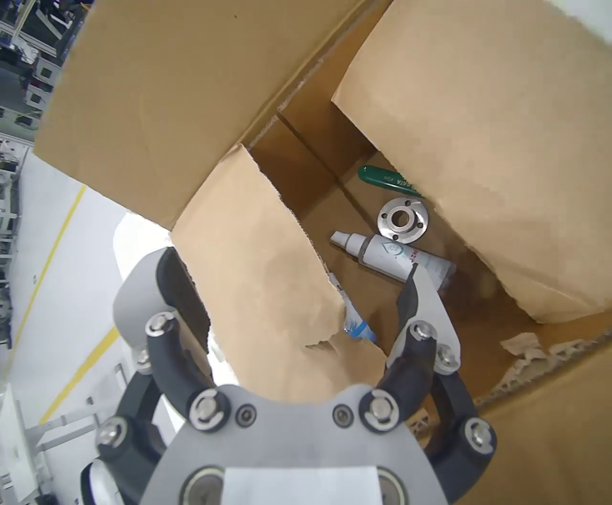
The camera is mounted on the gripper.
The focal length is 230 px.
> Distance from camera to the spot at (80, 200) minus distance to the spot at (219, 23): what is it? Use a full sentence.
Taking the spot at (219, 23) as the reference, the spot at (80, 200) is farther away by 185.7cm.
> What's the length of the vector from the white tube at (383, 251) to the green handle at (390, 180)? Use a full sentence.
The white tube at (383, 251) and the green handle at (390, 180) are 9.1cm apart.
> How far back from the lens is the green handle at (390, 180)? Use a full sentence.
The green handle at (390, 180) appears at a camera distance of 27.8cm.
